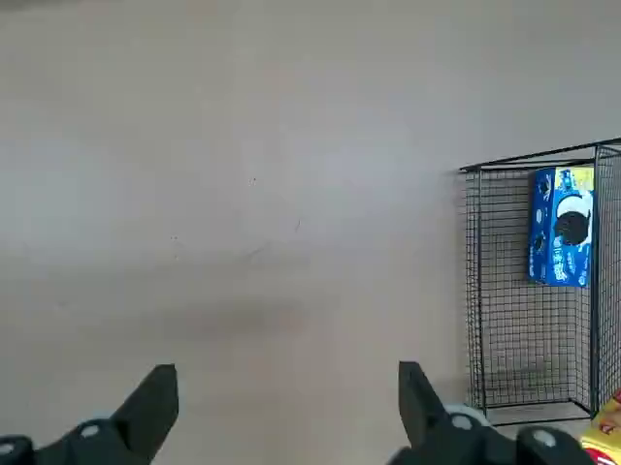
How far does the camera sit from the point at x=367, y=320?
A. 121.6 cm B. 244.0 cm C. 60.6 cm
C. 60.6 cm
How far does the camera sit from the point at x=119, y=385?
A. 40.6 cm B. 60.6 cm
B. 60.6 cm
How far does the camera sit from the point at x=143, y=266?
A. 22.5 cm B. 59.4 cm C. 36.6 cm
B. 59.4 cm
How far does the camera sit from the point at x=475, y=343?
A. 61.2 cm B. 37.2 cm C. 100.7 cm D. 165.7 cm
A. 61.2 cm
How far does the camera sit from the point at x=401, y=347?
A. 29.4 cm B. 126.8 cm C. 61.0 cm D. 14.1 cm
C. 61.0 cm
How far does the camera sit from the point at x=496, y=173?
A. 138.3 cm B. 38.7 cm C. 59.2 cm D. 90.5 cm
C. 59.2 cm
